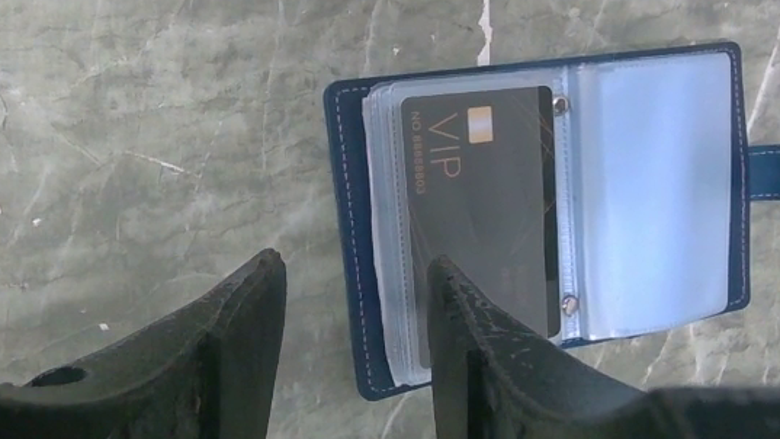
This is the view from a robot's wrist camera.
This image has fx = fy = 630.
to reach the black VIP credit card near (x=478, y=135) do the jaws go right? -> Yes
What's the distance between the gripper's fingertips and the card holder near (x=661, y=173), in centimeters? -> 12.7 centimeters
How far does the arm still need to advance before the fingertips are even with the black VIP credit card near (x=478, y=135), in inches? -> 2.2 inches
